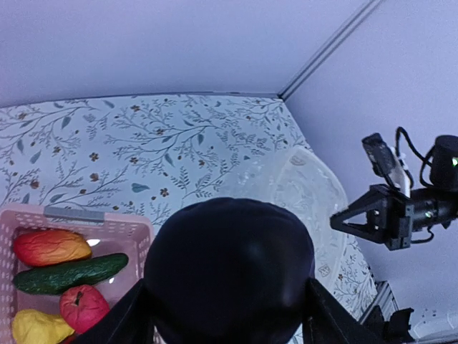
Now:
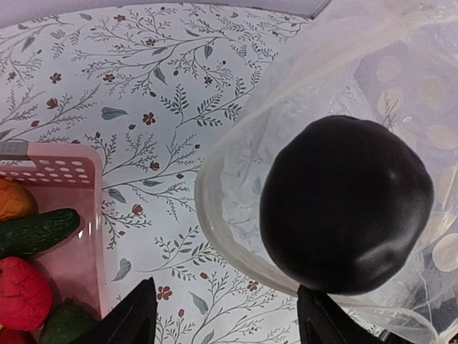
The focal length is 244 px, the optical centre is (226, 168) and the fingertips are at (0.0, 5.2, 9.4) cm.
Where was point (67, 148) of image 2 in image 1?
[130, 217]
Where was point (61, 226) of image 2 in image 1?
[118, 264]
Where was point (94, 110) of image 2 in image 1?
[126, 185]
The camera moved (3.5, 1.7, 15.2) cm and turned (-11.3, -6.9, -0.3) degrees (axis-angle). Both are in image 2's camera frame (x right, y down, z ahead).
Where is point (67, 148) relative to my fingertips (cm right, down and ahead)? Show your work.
Match in image 1: (130, 217)
Lens distortion: too large to triangulate
Depth by eye ≈ 15.8 cm
Right of the camera ≈ -12.1 cm
Down from the camera ≈ -1.5 cm
Offset = (right, down, depth) - fingertips = (-12.1, -1.5, 15.8) - (0.0, 5.2, 9.4) = (-12.1, -6.7, 6.4) cm
Between the fingers? no
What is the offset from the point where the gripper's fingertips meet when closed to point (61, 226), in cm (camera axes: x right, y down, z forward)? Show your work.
Match in image 1: (118, 264)
Lens distortion: too large to triangulate
Depth by eye ≈ 18.1 cm
Right of the camera ≈ -14.8 cm
Down from the camera ≈ 5.1 cm
Offset = (right, down, depth) - fingertips = (-14.8, 5.1, 18.1) - (0.0, 5.2, 9.4) = (-14.8, -0.1, 8.7) cm
Between the fingers? no
